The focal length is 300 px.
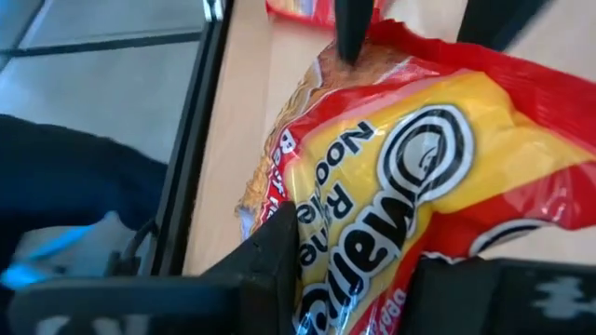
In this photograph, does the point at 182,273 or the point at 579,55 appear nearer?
the point at 182,273

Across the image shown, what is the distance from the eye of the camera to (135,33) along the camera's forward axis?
61.39 inches

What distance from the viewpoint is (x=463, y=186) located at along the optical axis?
68 mm

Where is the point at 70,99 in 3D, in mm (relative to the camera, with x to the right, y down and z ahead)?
(-1073, -323, 1415)

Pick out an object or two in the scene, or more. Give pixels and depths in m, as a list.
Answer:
- packet [420,167]: 0.075 m

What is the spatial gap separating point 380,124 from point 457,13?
24.0cm

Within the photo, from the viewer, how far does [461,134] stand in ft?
0.230

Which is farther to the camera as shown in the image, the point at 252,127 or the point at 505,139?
the point at 252,127

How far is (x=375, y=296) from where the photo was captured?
8.0 cm

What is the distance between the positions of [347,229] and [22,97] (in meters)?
1.971

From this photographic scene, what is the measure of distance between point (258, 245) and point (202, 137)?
0.187 meters

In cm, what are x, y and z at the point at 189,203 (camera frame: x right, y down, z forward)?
(-7.7, 2.6, 21.5)

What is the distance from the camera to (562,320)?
37mm

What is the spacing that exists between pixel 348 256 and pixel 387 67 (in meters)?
0.060

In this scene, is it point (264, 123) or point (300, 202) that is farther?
point (264, 123)

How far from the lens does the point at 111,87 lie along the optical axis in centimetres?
140.4

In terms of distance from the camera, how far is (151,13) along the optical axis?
63.35 inches

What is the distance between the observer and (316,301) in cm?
8.6
